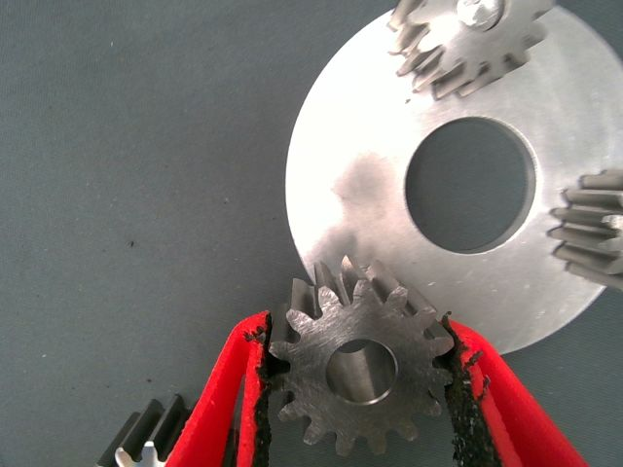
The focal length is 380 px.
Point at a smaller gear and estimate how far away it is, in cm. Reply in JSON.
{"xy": [459, 46], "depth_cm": 10.9}
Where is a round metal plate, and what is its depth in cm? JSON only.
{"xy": [362, 124], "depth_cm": 13.7}
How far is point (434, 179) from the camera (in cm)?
14.8
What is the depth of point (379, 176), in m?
0.140
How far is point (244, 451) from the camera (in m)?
0.063
